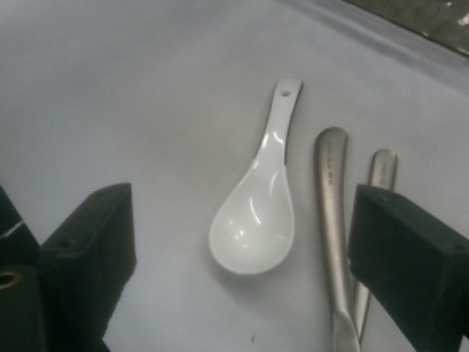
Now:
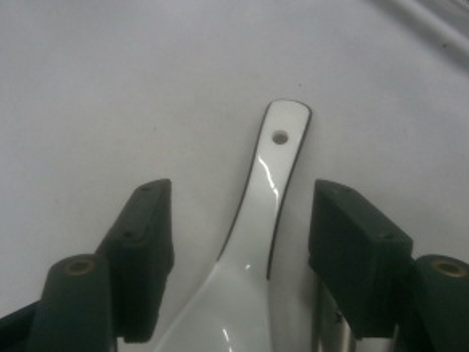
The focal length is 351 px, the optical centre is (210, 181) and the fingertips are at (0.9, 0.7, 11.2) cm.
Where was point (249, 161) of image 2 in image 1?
[268, 109]
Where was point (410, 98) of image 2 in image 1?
[361, 72]
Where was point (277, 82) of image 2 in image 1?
[280, 70]
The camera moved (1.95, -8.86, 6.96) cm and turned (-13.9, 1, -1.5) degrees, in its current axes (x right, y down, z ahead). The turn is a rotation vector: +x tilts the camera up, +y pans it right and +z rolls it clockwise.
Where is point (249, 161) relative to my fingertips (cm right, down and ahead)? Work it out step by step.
In image 1: (268, 109)
Lens distortion: small
With the camera's turn undone = (268, 109) rotated by (13.9, -1, 1.5) degrees = (270, 16)
Shift in y = 16 - 161 = -145 px
Pixels from centre = 16 - 181 = -165 px
Depth = (focal length * move down - pixels from centre * move ahead) / shift = (351 * (-8.86) - (-165) * 6.96) / (-145) = (-3109.86 - (-1148.4)) / (-145) = -1961.46 / (-145) = 13.5 cm
Right of the camera = (x - centre x) * depth / focal length = (249 - 210) * 13.5 / 351 = 1.5 cm
Down from the camera = (y - centre y) * depth / focal length = (161 - 181) * 13.5 / 351 = -0.8 cm
Offset = (right, down, depth) - fingertips = (1.5, -0.8, 13.5) - (0.9, 0.7, 11.2) = (0.6, -1.5, 2.3) cm
Between the fingers? no
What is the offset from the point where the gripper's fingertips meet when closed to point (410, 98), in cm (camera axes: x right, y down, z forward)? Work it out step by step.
In image 1: (361, 72)
Lens distortion: small
With the camera's turn undone = (361, 72) rotated by (13.9, -1, 1.5) degrees = (375, -25)
Shift in y = -25 - 98 = -123 px
Pixels from centre = -25 - 181 = -206 px
Depth = (focal length * move down - pixels from centre * move ahead) / shift = (351 * (-8.86) - (-206) * 6.96) / (-123) = (-3109.86 - (-1433.76)) / (-123) = -1676.1 / (-123) = 13.6 cm
Right of the camera = (x - centre x) * depth / focal length = (410 - 210) * 13.6 / 351 = 7.7 cm
Down from the camera = (y - centre y) * depth / focal length = (98 - 181) * 13.6 / 351 = -3.2 cm
Offset = (right, down, depth) - fingertips = (7.7, -3.2, 13.6) - (0.9, 0.7, 11.2) = (6.8, -3.9, 2.4) cm
Between the fingers? no
